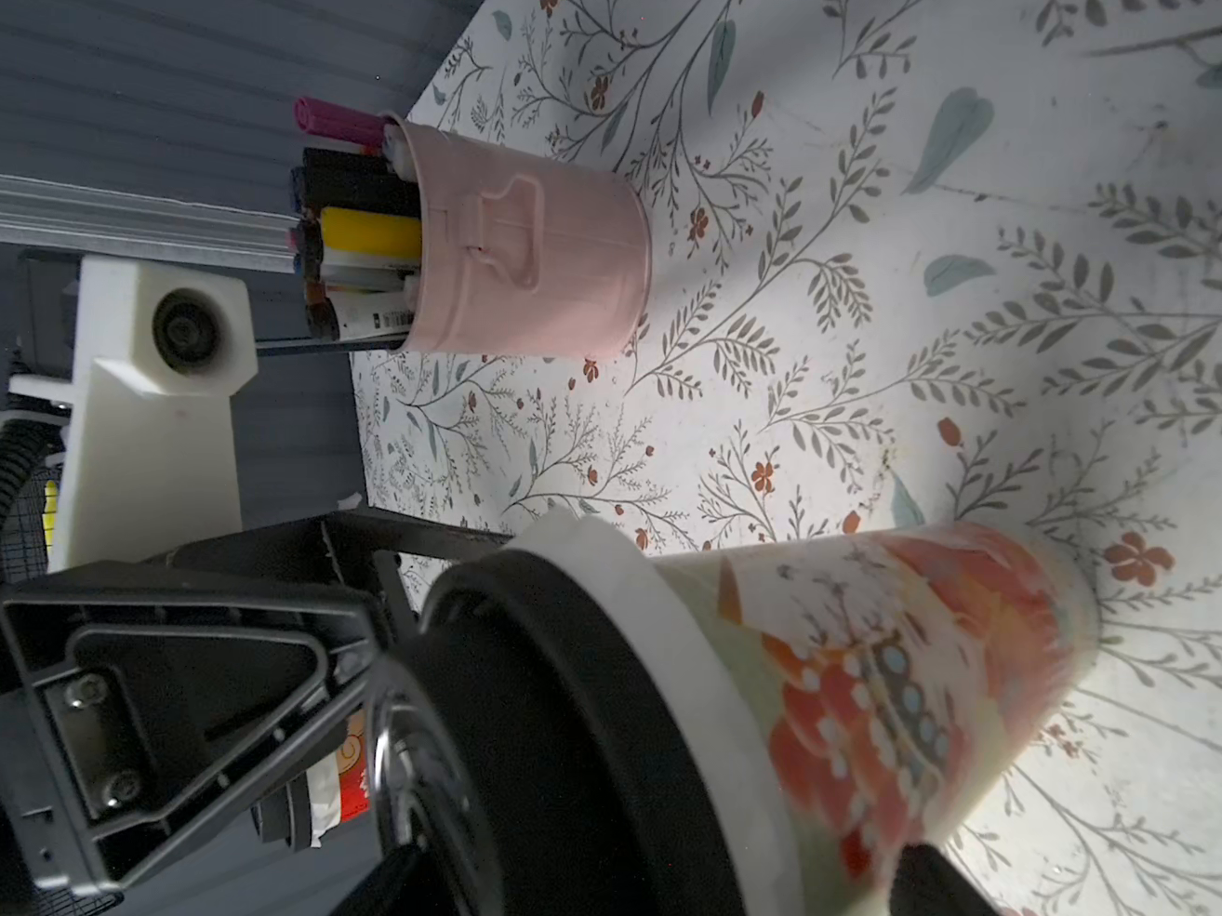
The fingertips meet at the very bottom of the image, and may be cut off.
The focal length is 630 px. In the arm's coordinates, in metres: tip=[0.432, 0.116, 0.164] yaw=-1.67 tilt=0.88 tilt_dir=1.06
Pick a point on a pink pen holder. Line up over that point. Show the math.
Pink pen holder: pixel (525, 259)
Where the gripper would land: (1048, 647)
Gap right in the image ~ -0.198 m
Gap up in the image ~ 0.133 m
Image right, in the arm's axes = (cos(yaw), sin(yaw)) = (cos(-1.67), sin(-1.67)) = (-0.099, -0.995)
Image up, in the arm's axes = (-sin(yaw), cos(yaw)) = (0.995, -0.099)
Move = gap right * image right + gap up * image up = -0.198 * (-0.099, -0.995) + 0.133 * (0.995, -0.099) = (0.152, 0.184) m
Goal = tip + move = (0.432, 0.116) + (0.152, 0.184) = (0.584, 0.300) m
Length of the move = sqrt(0.152**2 + 0.184**2) = 0.239 m
Lined up already (within 0.02 m)? 0.239 >= 0.02, so no
